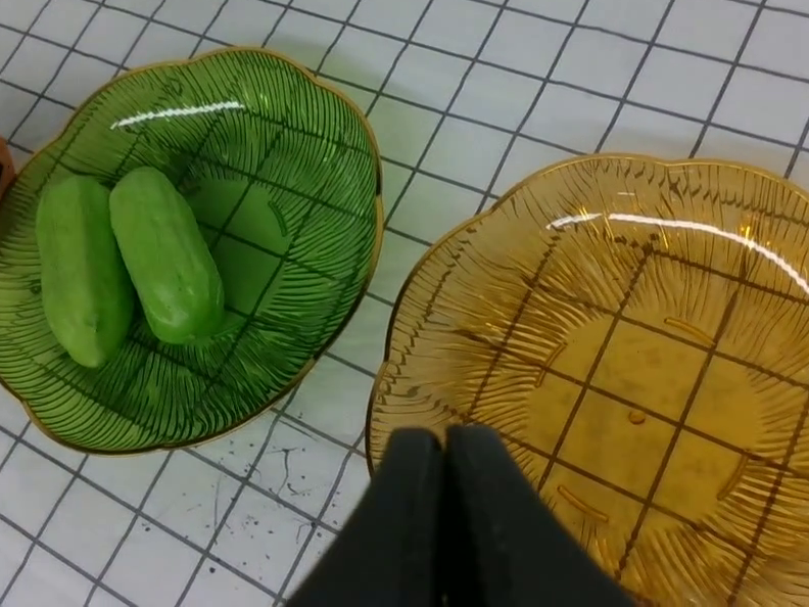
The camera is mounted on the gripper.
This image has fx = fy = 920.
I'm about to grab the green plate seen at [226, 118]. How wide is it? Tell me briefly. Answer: 24.5 cm
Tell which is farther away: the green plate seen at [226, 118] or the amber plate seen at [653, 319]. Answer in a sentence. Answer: It would be the green plate.
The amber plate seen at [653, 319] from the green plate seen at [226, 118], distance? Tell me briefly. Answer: 28.8 cm
